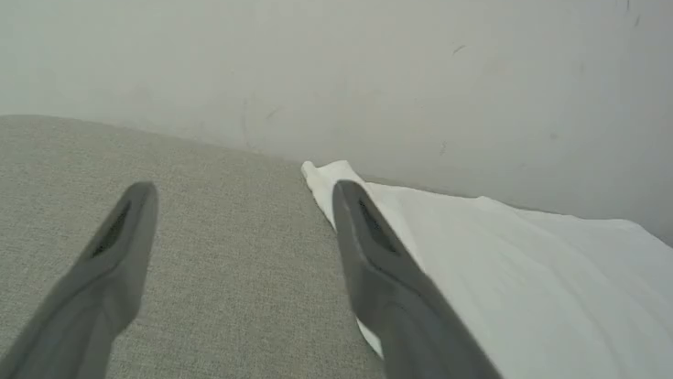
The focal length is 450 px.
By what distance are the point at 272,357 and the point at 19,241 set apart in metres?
0.182

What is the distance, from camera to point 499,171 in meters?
0.649

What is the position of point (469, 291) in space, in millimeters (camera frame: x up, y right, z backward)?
(-70, 90, -344)

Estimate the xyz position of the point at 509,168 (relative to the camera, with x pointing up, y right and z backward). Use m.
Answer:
(0.030, 0.228, -0.648)

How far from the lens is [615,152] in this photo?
634mm

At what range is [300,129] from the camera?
612 millimetres

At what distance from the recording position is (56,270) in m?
0.261

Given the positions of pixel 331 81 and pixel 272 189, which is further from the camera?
pixel 331 81

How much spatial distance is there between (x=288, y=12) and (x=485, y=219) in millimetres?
313

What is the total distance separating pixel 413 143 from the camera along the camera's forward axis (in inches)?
24.57

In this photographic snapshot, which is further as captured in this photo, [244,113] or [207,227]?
[244,113]

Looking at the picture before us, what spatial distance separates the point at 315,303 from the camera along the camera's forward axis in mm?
297

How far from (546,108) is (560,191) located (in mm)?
132

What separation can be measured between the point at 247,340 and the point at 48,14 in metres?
0.509

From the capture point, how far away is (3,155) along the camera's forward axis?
0.354 metres

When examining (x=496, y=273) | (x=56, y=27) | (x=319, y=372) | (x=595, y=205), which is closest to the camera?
(x=319, y=372)

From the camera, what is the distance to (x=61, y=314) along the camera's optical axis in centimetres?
6.4

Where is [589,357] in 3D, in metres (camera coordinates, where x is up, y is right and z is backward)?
(-0.104, 0.155, -0.320)

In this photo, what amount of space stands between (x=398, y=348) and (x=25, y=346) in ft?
0.180

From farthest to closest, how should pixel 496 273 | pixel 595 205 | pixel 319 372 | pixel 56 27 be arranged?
pixel 595 205, pixel 56 27, pixel 496 273, pixel 319 372

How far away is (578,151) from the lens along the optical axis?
63.3 centimetres

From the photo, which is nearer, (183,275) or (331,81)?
(183,275)

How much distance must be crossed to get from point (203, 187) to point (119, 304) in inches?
12.48
